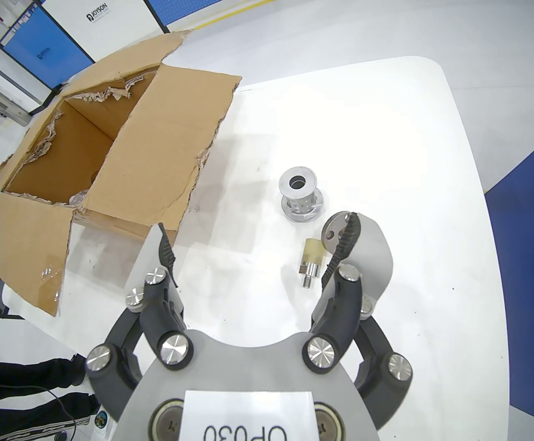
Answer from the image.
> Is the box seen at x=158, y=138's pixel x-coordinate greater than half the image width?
no
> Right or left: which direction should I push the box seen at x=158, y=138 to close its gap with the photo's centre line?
right
